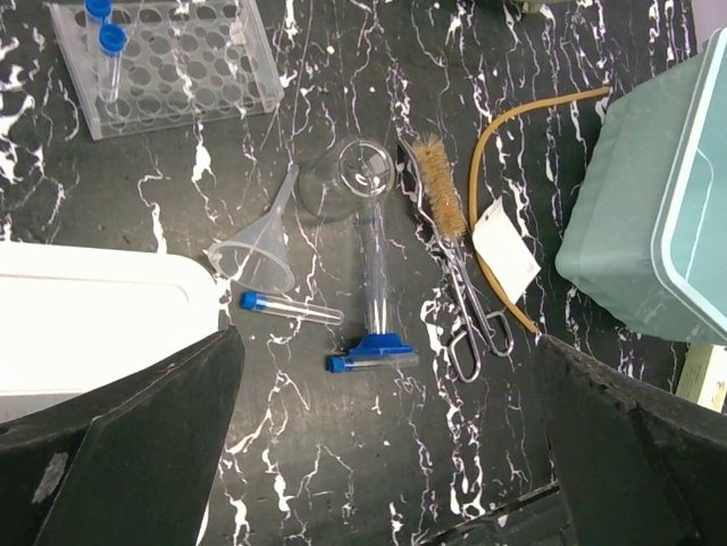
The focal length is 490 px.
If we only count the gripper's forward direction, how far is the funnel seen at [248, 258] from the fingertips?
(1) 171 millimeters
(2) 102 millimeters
1
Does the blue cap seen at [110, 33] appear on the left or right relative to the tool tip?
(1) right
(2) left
2
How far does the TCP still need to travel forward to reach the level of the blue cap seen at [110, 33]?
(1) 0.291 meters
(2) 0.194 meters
2
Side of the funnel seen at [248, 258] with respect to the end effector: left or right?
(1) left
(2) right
1
